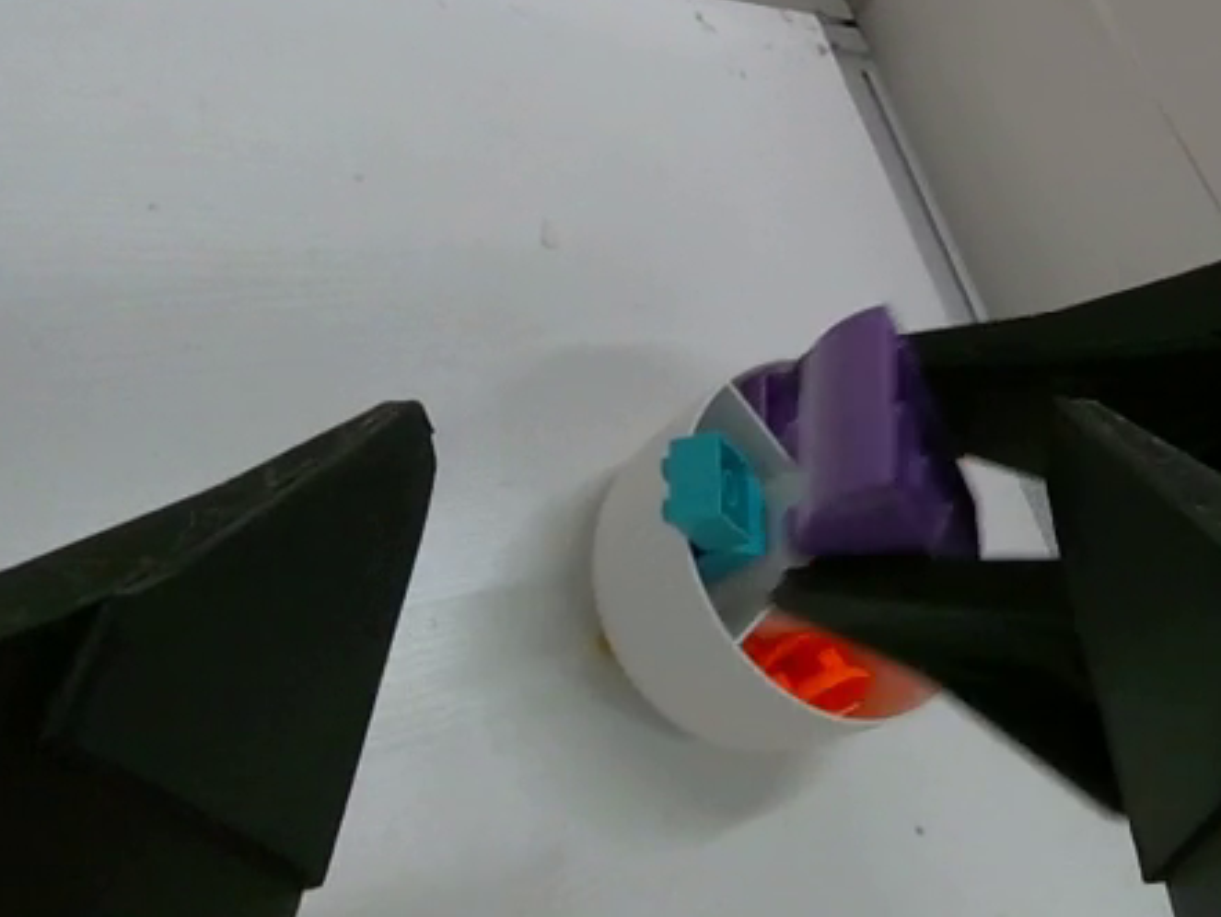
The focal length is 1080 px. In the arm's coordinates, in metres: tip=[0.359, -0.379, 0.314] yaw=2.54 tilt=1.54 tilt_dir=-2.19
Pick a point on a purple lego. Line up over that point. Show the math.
Purple lego: pixel (885, 476)
Where the gripper would land: (227, 814)
Gap right in the image ≈ 0.027 m
Gap up in the image ≈ 0.001 m
Image right, in the arm's axes = (cos(yaw), sin(yaw)) = (cos(2.54), sin(2.54)) = (-0.824, 0.566)
Image up, in the arm's axes = (-sin(yaw), cos(yaw)) = (-0.566, -0.824)
Move = gap right × image right + gap up × image up = 0.027 × (-0.824, 0.566) + 0.001 × (-0.566, -0.824) = (-0.023, 0.014) m
Goal = tip + move = (0.359, -0.379) + (-0.023, 0.014) = (0.336, -0.365) m
Distance to move = √((-0.023)² + 0.014²) = 0.027 m
Lined up before the move (within 0.02 m)? 0.027 ≥ 0.02, so no
